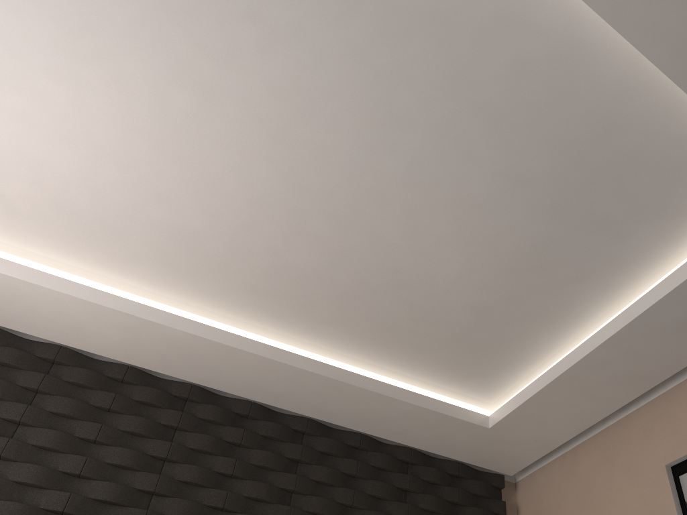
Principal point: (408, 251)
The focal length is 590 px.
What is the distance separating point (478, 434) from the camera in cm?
410

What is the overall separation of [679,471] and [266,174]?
2.76 m

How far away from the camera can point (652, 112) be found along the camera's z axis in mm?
2401

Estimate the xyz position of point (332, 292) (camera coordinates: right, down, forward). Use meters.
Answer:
(-0.43, 0.23, 3.36)

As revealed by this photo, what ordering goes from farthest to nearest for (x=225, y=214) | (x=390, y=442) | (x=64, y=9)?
(x=390, y=442) → (x=225, y=214) → (x=64, y=9)

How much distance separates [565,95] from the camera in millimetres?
2372

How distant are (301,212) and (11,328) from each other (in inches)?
79.5

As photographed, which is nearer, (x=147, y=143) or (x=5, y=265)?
(x=147, y=143)

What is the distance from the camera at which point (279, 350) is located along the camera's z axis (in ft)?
11.9

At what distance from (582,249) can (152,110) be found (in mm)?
2118

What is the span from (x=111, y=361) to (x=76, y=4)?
2.33 meters

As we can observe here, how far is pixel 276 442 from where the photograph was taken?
3875mm

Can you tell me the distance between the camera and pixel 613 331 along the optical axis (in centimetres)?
319

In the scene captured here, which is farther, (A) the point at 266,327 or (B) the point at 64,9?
(A) the point at 266,327

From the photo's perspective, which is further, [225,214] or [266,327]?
[266,327]

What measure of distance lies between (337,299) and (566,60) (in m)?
1.83

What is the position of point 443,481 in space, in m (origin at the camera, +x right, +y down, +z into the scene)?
(0.25, 1.66, 4.25)

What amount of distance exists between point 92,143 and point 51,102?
230 millimetres

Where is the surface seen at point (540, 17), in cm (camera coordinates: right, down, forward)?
(48, -85, 215)

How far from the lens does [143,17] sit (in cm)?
224

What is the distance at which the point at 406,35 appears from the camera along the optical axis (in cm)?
223

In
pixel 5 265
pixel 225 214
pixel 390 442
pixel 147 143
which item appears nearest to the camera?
pixel 147 143

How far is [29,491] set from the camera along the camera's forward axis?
3.10 meters
